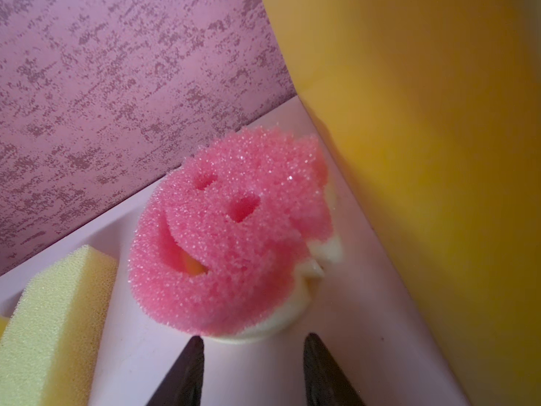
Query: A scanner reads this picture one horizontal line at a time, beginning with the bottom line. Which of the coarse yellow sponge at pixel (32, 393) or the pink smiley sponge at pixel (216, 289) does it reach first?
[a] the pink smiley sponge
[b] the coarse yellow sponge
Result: [b]
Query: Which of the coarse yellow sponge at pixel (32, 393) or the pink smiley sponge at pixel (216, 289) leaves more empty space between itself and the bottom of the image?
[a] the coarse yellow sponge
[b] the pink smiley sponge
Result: [b]
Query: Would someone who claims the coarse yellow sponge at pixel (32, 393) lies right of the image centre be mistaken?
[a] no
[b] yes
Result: [b]
